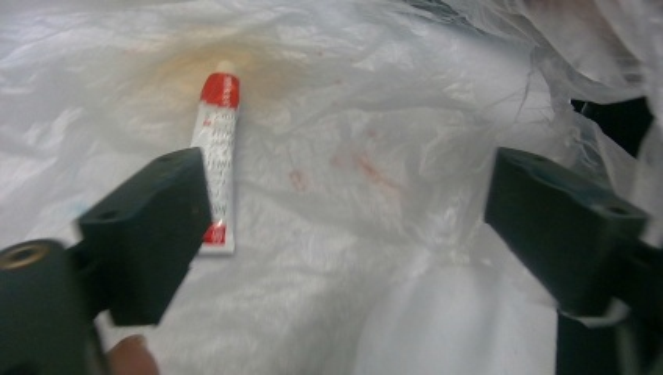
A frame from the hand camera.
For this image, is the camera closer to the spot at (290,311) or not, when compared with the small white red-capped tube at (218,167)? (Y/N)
Y

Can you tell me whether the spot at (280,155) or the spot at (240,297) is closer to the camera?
spot at (240,297)

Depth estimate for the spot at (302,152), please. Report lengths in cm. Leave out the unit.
20.4

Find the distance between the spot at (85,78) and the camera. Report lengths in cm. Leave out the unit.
21.1

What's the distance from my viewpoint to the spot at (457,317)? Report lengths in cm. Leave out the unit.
15.6

